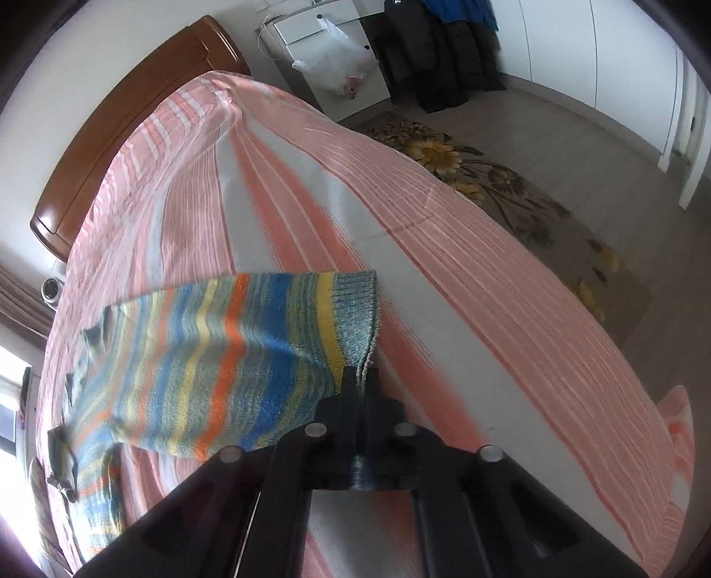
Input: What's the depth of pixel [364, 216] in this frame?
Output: It's about 17.7 cm away.
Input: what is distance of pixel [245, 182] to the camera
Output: Around 24.3 cm.
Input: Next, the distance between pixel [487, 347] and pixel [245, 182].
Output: Straight line: 26.1 cm.
